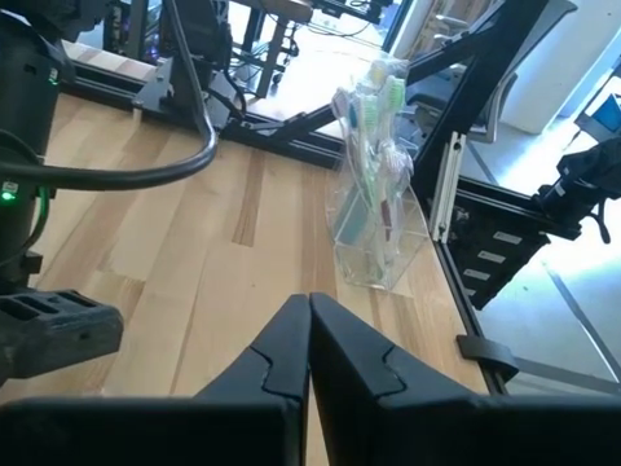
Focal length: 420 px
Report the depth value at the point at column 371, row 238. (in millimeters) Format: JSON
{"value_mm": 425}
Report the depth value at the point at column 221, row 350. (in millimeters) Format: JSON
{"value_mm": 325}
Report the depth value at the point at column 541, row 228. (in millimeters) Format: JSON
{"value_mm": 683}
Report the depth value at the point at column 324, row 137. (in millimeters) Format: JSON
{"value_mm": 639}
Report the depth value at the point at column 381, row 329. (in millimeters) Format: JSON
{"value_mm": 405}
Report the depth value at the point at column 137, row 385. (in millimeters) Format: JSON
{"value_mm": 280}
